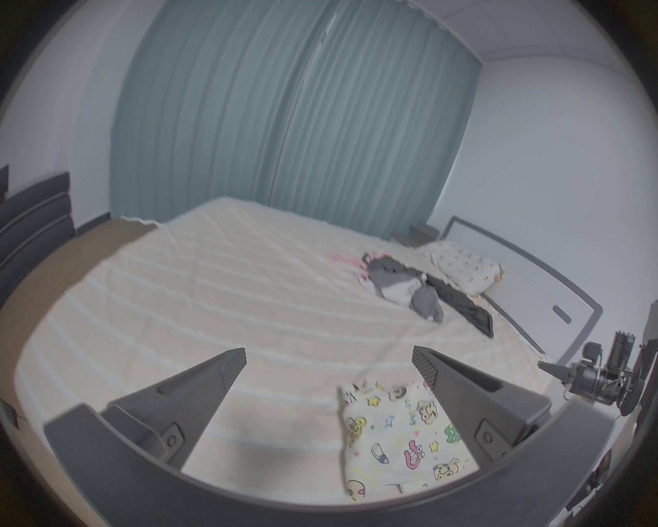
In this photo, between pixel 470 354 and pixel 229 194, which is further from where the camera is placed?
pixel 229 194

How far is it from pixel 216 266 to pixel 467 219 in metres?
1.89

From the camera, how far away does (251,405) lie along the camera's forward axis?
202mm

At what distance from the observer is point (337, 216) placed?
161.7 cm

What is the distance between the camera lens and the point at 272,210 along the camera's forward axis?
1.18 meters

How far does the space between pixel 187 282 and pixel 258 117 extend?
136.1cm

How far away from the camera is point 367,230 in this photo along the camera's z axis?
5.807ft

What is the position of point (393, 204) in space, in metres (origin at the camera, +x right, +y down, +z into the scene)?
(0.669, -0.596, 1.684)

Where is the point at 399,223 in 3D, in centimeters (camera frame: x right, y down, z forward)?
(78.5, -44.1, 185.1)

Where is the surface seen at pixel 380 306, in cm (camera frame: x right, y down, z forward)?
(17.9, 14.5, 57.7)

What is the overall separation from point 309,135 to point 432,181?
1336mm

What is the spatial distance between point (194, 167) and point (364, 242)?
1.50 m

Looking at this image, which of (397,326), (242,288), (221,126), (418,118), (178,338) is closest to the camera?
(178,338)

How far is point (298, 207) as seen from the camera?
4.902ft

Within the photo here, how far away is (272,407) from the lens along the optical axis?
0.21 m

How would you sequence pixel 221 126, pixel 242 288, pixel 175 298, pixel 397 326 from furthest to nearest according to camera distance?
pixel 221 126
pixel 397 326
pixel 242 288
pixel 175 298

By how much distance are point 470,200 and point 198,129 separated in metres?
2.42

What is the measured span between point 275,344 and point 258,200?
1.34 meters

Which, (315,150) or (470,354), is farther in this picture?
(315,150)

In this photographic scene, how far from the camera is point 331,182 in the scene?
1.46 m

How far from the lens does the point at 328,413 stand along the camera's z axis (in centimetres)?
23.0

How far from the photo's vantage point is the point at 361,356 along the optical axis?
37.2cm

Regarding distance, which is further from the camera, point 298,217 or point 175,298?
point 298,217
